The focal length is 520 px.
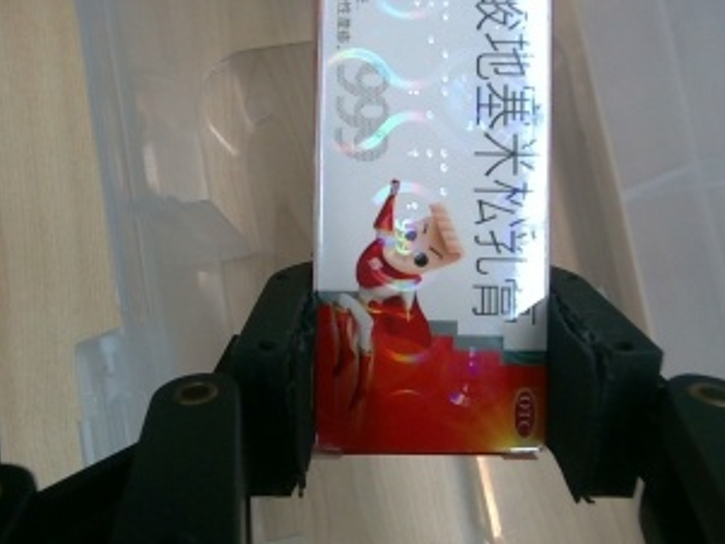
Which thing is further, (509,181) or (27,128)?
(27,128)

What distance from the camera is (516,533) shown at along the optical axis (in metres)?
0.22

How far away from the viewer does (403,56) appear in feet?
0.29

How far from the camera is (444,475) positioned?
0.22 m

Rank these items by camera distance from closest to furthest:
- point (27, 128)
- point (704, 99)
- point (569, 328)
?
point (569, 328) < point (27, 128) < point (704, 99)

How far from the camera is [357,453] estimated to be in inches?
3.57

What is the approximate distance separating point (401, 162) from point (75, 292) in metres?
0.18

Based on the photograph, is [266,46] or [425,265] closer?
[425,265]

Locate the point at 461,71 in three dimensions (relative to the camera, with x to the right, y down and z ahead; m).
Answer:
(0.017, -0.035, 0.090)

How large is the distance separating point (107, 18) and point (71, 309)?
12.9cm

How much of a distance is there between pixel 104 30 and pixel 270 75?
75 millimetres

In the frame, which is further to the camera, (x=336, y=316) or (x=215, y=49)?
(x=215, y=49)

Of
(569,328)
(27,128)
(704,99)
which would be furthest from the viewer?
(704,99)

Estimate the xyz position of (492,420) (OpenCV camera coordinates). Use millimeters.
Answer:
(22, 26, 90)

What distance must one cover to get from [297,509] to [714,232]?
0.745ft

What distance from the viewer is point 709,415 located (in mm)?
64

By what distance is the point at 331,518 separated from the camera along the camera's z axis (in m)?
0.22

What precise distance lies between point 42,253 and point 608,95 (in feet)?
0.87

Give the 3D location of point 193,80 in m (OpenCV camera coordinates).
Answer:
(-0.074, -0.084, 0.231)

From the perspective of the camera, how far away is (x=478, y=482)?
22.3 centimetres

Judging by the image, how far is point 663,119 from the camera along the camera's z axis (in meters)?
0.25

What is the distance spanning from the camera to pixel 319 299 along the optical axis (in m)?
0.09

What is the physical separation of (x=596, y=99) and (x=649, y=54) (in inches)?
1.52
